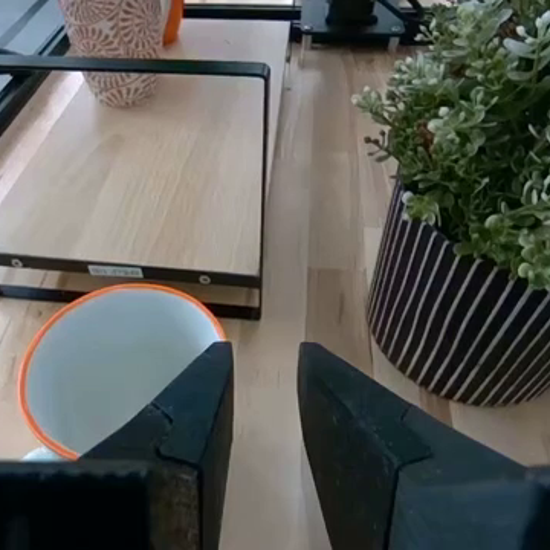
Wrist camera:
**Tool tip moves 0.074 metres along its heading. Still short of the potted plant near (544, 113) afterwards? Write 1 for yes and 0 for no.**
1

**How far is the orange-rimmed mug from my fingertips (m)? Reply in plain English.**
The fingertips are 0.149 metres from the orange-rimmed mug.

**Horizontally speaking, is the potted plant near (544, 113) right of the tool tip? Write 1 for yes and 0 for no.**
1

**Using the camera on the wrist, should the hand be nudged up or down to point right at the potted plant near (544, 113)? Reply in plain English.**
Up from the camera's view.

